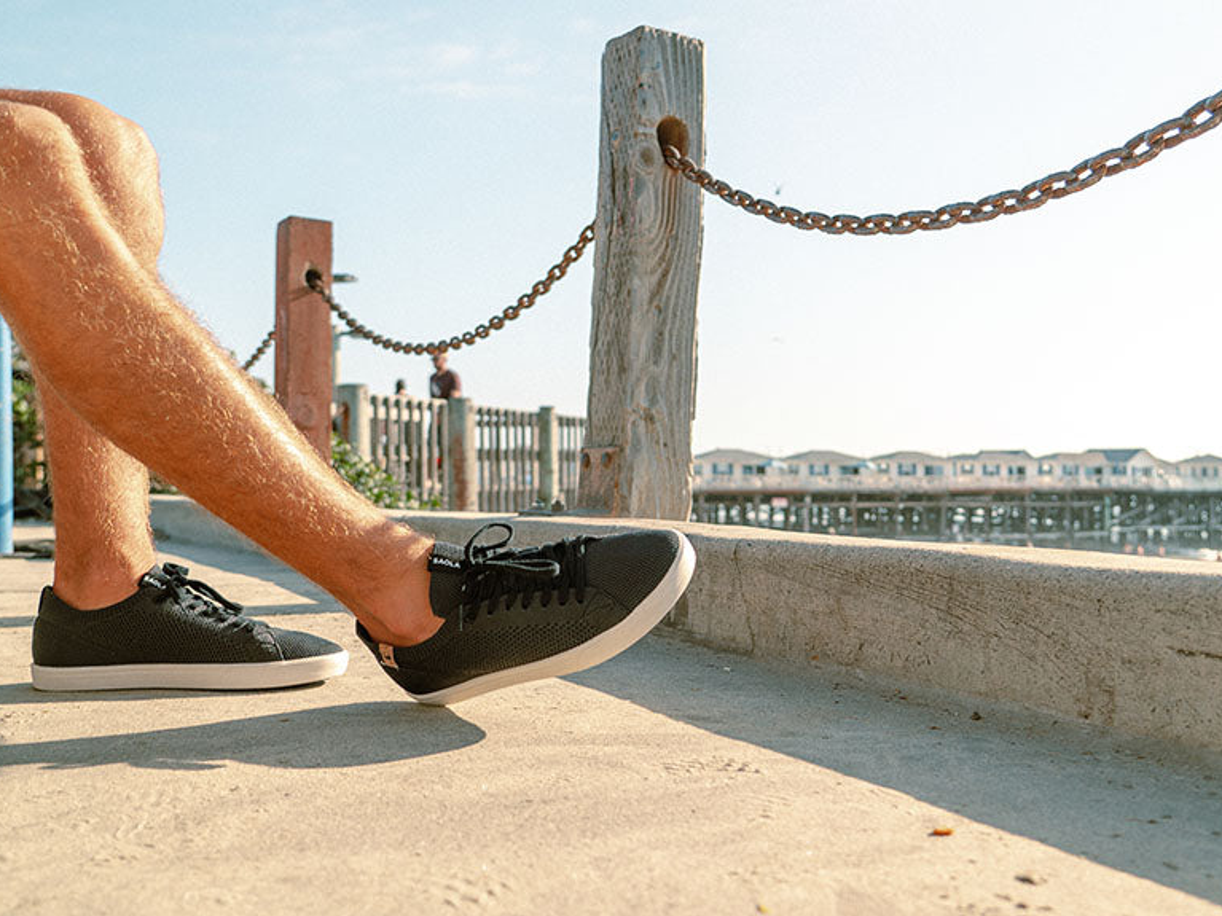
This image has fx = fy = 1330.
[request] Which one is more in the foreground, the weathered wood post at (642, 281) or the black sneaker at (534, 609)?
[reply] the black sneaker
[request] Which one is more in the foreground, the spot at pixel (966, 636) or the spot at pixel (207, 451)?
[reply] the spot at pixel (207, 451)
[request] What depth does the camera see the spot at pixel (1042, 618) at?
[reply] approx. 121 cm
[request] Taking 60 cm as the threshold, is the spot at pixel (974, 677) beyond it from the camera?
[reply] yep
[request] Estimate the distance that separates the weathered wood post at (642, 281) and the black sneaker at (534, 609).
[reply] approx. 105 cm
